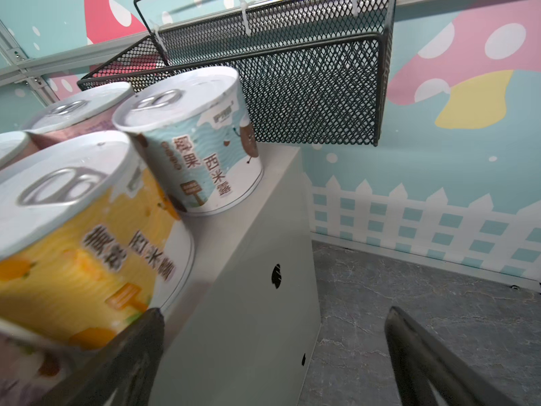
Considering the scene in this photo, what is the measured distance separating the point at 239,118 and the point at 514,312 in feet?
1.731

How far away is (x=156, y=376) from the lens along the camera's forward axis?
0.093m

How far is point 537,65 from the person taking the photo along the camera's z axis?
0.239 meters

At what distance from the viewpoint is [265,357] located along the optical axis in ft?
0.642

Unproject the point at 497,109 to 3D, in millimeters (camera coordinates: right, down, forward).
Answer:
(287, -111, 277)

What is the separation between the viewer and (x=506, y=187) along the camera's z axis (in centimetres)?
33.2

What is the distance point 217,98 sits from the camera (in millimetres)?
115

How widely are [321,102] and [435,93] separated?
0.218 m

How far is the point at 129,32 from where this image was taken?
435mm

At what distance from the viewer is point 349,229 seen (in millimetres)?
530

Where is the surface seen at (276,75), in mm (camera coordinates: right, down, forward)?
(5, -97, 180)

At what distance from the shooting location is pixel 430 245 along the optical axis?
462 millimetres

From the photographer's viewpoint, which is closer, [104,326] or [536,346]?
[104,326]

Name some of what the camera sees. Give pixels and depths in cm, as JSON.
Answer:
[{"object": "white-blue can", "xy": [200, 148], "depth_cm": 12.0}, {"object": "yellow can", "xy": [60, 245], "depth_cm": 7.1}]

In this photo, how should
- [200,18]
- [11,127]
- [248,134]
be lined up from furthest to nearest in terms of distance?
[11,127], [200,18], [248,134]

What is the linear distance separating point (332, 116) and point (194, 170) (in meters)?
0.124

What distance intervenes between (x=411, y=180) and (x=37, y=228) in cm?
45.0

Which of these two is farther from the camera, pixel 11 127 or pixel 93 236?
pixel 11 127
